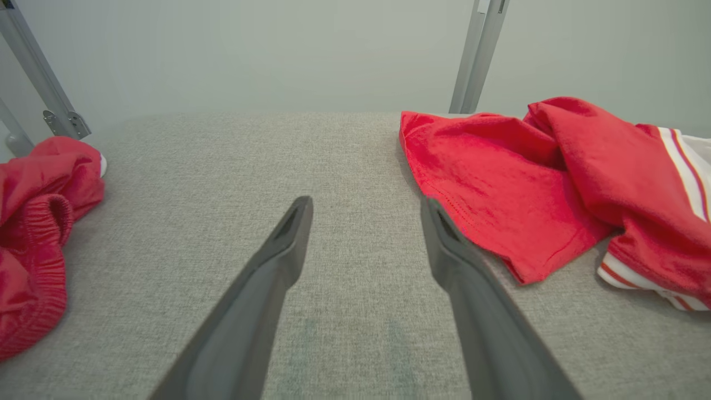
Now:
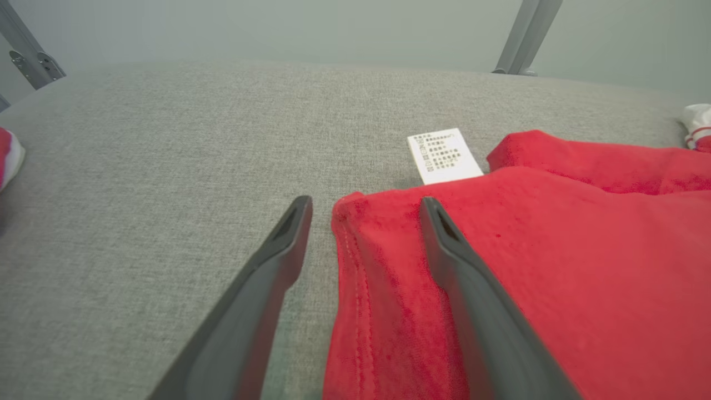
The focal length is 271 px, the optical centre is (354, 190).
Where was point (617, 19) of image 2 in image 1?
[537, 67]
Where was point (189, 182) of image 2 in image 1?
[227, 175]
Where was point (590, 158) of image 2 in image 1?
[464, 143]
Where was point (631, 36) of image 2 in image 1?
[551, 78]
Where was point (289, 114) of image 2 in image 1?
[287, 137]
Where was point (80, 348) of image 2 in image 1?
[170, 252]
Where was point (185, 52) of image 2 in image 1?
[197, 109]
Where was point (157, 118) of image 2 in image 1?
[199, 143]
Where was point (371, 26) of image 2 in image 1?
[347, 84]
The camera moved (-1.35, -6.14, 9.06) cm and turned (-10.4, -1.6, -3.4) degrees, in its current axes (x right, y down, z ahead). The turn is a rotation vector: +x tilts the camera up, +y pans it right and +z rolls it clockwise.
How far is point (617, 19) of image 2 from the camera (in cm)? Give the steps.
Same point in image 1: (537, 67)
Lens distortion: too large to triangulate
Depth by eye ≈ 46.7 cm
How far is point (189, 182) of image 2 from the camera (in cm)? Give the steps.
Same point in image 1: (227, 175)
Lens distortion: small
Without the rotation = (227, 175) rotated by (10.4, 1.6, 3.4) degrees = (235, 118)
Shift in y = 118 − 182 = -64 px
Pixels from centre = 118 − 190 = -72 px
Depth = (focal length × move down − pixels from centre × move ahead) ÷ shift = (271 × (-6.14) − (-72) × 9.06) ÷ (-64) = (-1663.94 − (-652.32)) ÷ (-64) = -1011.62 ÷ (-64) = 15.8 cm
